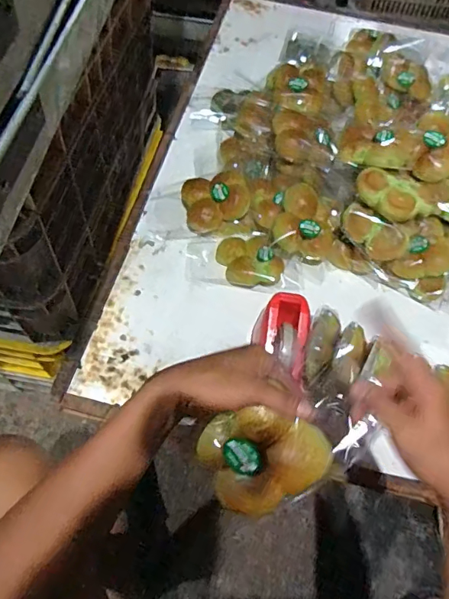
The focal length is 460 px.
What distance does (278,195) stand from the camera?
0.792m

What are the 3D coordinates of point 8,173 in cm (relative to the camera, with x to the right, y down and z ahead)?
(-15.4, -9.0, 32.8)

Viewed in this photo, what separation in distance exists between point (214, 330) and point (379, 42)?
0.900 meters

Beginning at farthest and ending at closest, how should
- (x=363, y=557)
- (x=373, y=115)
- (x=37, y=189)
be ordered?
(x=373, y=115) > (x=363, y=557) > (x=37, y=189)

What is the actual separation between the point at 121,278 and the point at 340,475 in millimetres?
463

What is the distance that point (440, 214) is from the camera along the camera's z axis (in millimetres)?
776

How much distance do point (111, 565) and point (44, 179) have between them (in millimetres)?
665

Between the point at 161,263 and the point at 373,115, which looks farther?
the point at 373,115

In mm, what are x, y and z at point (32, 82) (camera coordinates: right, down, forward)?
(-144, -163, 343)

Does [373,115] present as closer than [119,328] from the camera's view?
No

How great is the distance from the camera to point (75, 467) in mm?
377

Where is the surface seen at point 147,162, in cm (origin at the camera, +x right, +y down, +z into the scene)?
(-15.6, -27.9, 93.4)

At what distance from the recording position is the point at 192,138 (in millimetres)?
952

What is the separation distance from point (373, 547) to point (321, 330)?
45.5 centimetres

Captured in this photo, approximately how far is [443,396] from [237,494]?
8.10 inches

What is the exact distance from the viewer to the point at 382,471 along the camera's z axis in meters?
0.644

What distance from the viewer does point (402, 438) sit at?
1.224 feet

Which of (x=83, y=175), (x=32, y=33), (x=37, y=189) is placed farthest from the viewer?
(x=83, y=175)

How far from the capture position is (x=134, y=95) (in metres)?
0.794

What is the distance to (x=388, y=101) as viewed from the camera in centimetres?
94.0

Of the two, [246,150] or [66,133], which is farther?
[246,150]

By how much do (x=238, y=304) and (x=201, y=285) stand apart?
0.074 m

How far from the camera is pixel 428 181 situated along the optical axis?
0.772 metres
